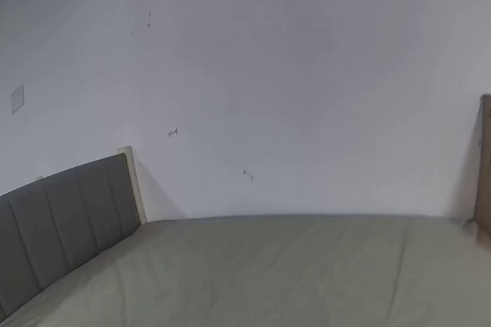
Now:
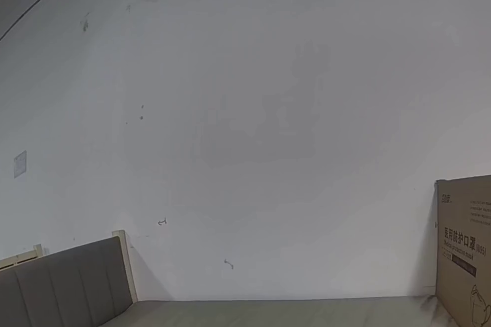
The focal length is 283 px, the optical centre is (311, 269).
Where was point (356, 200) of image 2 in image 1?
[394, 106]
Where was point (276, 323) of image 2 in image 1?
[303, 237]
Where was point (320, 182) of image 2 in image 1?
[354, 84]
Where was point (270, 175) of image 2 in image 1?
[297, 76]
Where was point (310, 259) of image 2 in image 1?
[340, 169]
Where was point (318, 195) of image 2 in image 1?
[352, 99]
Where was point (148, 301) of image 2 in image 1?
[158, 221]
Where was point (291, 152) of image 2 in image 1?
[321, 52]
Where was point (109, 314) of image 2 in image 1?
[116, 237]
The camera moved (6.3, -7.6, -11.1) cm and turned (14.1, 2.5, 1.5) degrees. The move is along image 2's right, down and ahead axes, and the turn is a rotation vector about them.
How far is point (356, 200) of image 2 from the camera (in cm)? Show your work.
Match in image 1: (394, 106)
Lens distortion: too large to triangulate
Estimated depth ≈ 113.7 cm
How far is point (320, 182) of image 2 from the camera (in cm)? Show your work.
Match in image 1: (354, 84)
Lens distortion: too large to triangulate
Estimated depth ≈ 113.2 cm
